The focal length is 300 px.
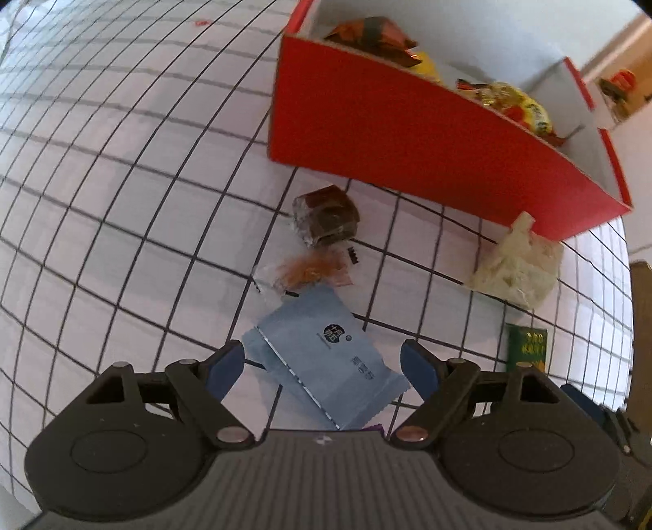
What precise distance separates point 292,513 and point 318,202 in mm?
157

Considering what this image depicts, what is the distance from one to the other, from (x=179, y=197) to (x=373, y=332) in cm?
15.4

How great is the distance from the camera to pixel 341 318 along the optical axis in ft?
0.568

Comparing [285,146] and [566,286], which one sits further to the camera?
[566,286]

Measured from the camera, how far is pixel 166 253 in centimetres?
17.3

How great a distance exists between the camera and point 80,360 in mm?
145

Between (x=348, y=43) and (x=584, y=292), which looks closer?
(x=348, y=43)

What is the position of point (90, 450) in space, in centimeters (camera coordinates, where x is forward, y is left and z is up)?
(4.2, 5.0, -3.8)

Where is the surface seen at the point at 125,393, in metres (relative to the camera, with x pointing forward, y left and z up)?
(0.068, 0.056, -0.034)

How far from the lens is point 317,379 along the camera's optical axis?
158 millimetres

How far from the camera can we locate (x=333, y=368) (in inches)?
6.33

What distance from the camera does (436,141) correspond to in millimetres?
146

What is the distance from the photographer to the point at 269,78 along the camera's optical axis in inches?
8.60

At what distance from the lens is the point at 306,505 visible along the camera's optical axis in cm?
4.0

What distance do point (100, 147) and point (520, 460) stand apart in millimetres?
285

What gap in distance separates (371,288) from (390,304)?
1.7 cm

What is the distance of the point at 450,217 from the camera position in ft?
0.723

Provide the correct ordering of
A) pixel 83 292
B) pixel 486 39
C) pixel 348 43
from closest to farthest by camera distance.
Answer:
pixel 83 292
pixel 348 43
pixel 486 39

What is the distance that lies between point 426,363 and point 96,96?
321 millimetres

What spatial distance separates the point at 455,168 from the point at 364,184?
0.067 meters

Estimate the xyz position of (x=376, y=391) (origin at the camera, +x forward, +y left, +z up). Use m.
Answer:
(0.158, -0.030, -0.066)

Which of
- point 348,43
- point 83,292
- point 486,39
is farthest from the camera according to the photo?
point 486,39

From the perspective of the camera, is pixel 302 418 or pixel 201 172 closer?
pixel 302 418
